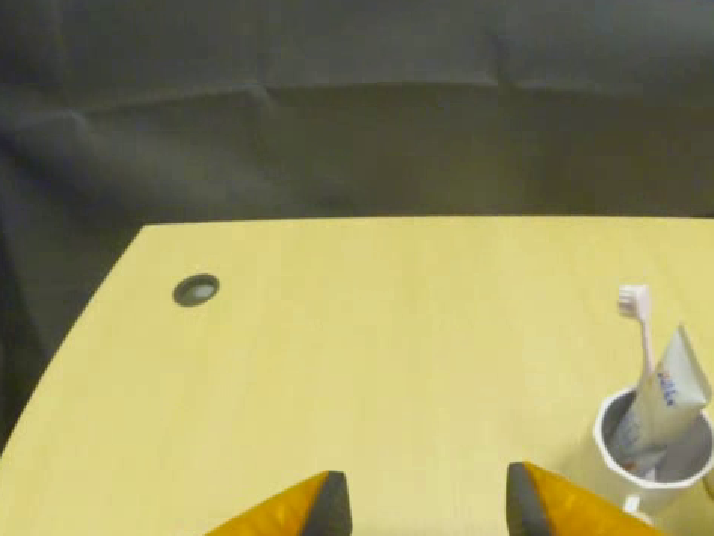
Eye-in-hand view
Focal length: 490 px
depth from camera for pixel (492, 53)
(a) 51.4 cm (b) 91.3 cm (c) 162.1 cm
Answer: a
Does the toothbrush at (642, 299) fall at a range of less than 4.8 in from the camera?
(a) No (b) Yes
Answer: a
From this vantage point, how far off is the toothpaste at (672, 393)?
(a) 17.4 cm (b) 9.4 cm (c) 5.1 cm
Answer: a
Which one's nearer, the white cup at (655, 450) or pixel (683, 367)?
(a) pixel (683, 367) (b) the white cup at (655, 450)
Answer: a
